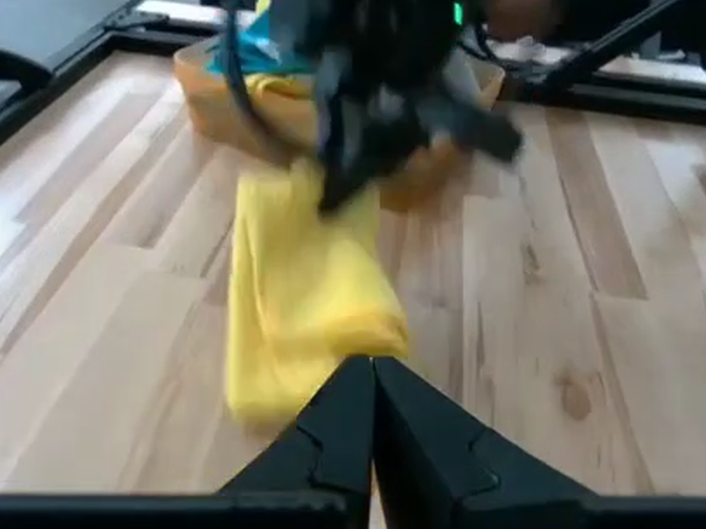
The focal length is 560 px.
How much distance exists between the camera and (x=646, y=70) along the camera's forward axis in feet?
2.36

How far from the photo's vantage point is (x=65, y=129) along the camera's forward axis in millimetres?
525

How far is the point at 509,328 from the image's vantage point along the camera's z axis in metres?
0.38

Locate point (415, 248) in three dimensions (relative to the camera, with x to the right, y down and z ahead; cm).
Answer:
(4.7, -1.2, 43.4)

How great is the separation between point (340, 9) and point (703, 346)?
318 millimetres

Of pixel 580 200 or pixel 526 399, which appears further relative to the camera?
pixel 580 200

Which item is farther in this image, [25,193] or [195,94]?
[195,94]

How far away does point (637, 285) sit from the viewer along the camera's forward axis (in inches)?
16.66

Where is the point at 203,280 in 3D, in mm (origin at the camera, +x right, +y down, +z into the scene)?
(-105, 11, 389)

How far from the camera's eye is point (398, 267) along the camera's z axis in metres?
0.42

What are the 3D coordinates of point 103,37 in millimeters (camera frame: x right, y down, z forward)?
(-296, -268, 657)

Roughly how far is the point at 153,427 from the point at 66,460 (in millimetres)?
45

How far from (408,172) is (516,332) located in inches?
5.95

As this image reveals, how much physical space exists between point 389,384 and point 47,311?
334 mm

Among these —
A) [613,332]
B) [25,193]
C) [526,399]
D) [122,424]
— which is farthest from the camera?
[25,193]

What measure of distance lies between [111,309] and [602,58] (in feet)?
1.80

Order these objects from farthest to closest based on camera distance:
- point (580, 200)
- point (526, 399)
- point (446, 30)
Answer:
point (580, 200) > point (526, 399) > point (446, 30)

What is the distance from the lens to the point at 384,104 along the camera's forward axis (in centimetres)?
27.7

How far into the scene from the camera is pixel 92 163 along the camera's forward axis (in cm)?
48.6

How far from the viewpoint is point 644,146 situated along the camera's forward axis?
0.59 m

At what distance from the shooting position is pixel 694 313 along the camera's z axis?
1.329 feet

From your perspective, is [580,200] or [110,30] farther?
[110,30]

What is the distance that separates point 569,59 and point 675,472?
47.1 cm
